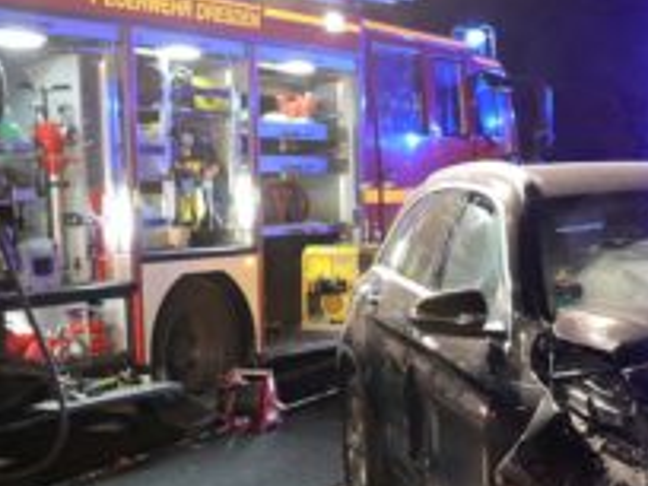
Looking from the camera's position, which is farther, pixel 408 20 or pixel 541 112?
pixel 408 20

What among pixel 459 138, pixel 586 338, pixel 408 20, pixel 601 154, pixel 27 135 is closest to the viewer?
pixel 586 338

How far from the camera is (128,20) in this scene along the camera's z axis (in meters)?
8.66

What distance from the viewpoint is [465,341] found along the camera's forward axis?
180 inches

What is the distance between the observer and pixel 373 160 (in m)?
11.2

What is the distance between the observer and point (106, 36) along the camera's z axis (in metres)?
8.54

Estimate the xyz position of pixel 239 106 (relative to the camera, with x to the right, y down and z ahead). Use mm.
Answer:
(-585, -960, 9773)

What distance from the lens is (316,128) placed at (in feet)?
35.4

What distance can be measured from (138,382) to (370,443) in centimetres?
307

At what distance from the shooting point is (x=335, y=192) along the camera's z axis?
36.4ft

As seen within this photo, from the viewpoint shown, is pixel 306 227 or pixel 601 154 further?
pixel 601 154

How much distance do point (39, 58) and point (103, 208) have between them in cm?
100

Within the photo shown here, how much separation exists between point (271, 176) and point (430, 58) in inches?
97.3

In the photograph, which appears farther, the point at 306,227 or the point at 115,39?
the point at 306,227

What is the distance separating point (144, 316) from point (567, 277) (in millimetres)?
4698

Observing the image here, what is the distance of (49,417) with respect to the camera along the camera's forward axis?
921 centimetres

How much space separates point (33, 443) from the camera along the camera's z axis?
27.5ft

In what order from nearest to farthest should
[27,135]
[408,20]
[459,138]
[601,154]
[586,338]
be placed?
[586,338] → [27,135] → [459,138] → [408,20] → [601,154]

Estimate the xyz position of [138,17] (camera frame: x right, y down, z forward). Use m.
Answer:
(-1.15, -1.40, 8.73)

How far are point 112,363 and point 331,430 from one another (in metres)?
1.46

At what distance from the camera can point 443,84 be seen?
40.2 ft

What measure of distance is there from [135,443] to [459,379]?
4.11 metres

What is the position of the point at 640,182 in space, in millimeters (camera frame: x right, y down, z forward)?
(1139, -218, 4814)
